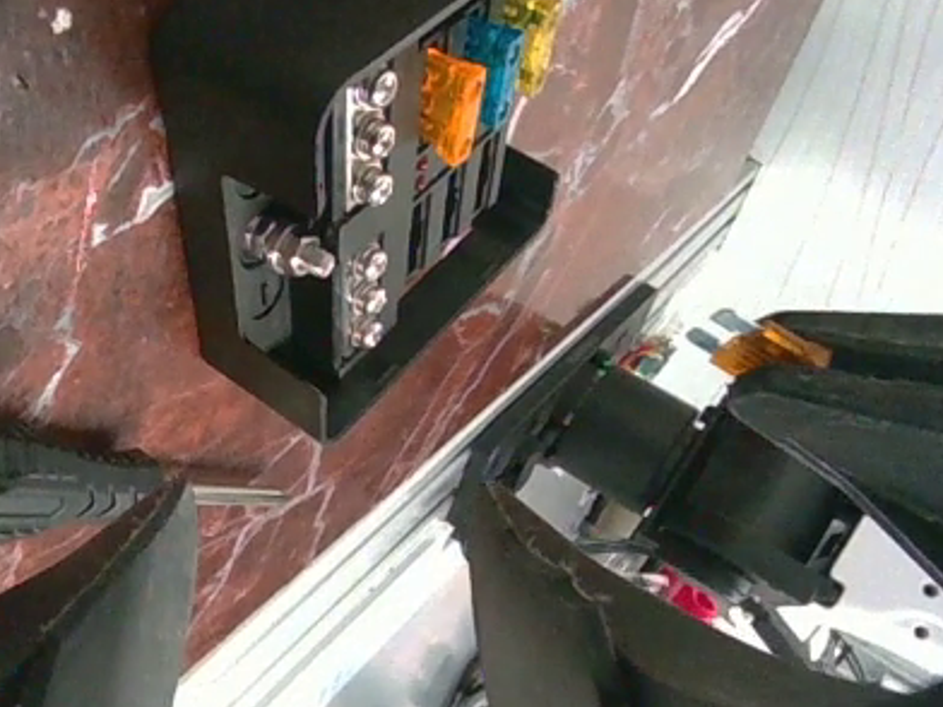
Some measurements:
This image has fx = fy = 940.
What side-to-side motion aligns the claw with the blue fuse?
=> About 3 cm to the right, I think.
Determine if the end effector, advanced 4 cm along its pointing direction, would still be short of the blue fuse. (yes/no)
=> yes
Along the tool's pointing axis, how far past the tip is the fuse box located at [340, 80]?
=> Around 3 cm to go.
